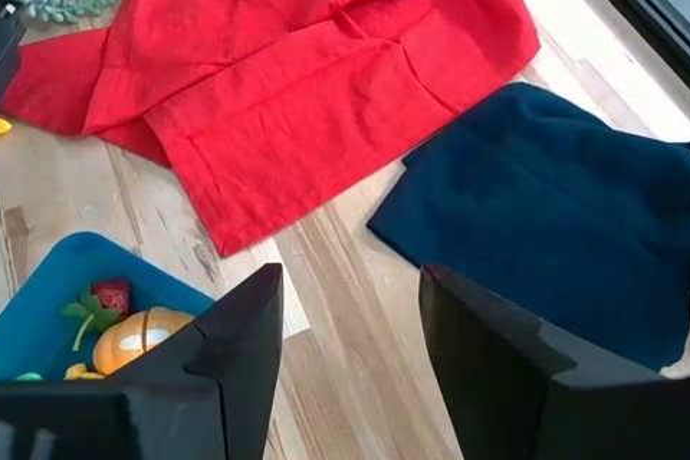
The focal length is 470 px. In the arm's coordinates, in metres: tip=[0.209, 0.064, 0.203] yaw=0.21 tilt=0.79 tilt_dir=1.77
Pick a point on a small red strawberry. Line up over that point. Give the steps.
Small red strawberry: at (111, 289)
Going straight down, the gripper lands at: (324, 368)
Gap right in the picture ≈ -0.137 m
Gap up in the picture ≈ 0.044 m
Picture right, in the arm's axes = (cos(yaw), sin(yaw)) = (cos(0.21), sin(0.21)) = (0.978, 0.208)
Picture up, in the arm's axes = (-sin(yaw), cos(yaw)) = (-0.208, 0.978)
Move = gap right × picture right + gap up × picture up = -0.137 × (0.978, 0.208) + 0.044 × (-0.208, 0.978) = (-0.143, 0.015) m
New position = tip + move = (0.209, 0.064) + (-0.143, 0.015) = (0.066, 0.079) m
Length of the move = √((-0.143)² + 0.015²) = 0.144 m
Lined up before moving (within 0.02 m)? 0.144 ≥ 0.02, so no
